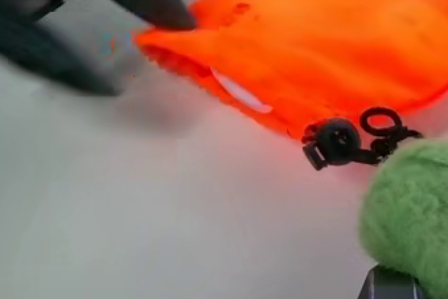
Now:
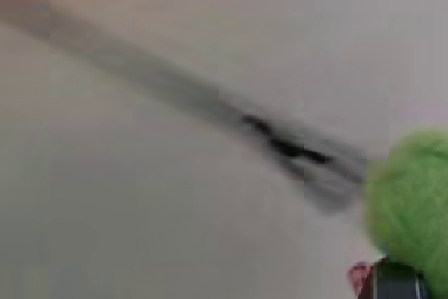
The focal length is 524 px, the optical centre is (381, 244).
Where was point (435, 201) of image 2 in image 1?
moved
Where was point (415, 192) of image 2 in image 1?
moved
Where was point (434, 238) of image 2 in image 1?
moved
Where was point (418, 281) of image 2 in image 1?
on the gripper
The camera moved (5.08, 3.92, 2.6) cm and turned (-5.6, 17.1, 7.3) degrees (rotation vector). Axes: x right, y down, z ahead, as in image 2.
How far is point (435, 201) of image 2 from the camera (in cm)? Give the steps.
Match in image 1: it moved, so can't triangulate
Depth ≈ 8.4 cm
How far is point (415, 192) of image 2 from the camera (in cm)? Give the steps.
Match in image 1: it moved, so can't triangulate
Depth ≈ 8.5 cm
